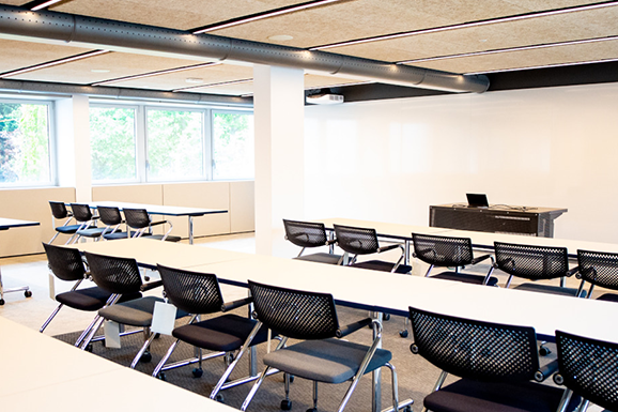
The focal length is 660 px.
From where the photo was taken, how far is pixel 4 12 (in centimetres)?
501

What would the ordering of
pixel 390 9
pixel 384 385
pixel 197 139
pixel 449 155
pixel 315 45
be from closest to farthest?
pixel 384 385 < pixel 390 9 < pixel 315 45 < pixel 449 155 < pixel 197 139

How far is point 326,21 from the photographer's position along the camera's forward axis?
5.74 m

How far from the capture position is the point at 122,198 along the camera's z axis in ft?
38.4

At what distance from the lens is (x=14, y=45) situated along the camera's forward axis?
672 cm

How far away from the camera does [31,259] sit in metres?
9.81

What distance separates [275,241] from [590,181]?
15.9 feet

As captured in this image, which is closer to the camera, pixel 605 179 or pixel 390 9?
pixel 390 9

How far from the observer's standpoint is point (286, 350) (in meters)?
3.28

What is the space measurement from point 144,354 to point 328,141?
8.51 metres

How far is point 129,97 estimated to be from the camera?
1127 centimetres

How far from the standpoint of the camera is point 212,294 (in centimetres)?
356

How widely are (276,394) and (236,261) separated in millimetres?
964

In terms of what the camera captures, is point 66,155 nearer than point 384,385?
No

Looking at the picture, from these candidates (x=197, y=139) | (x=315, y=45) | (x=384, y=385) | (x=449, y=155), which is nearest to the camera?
(x=384, y=385)

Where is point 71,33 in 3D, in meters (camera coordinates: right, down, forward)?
(-1.93, -1.39, 5.41)

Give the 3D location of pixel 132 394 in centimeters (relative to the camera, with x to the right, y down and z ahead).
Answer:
(-54, 58, 197)

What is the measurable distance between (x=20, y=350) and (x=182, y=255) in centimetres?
233

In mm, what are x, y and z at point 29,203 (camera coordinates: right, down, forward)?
(-4413, -27, 10320)

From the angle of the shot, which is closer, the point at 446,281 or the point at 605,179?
the point at 446,281

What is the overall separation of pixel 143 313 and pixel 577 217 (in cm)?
746

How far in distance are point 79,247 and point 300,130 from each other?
139 inches

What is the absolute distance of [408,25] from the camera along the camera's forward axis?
231 inches
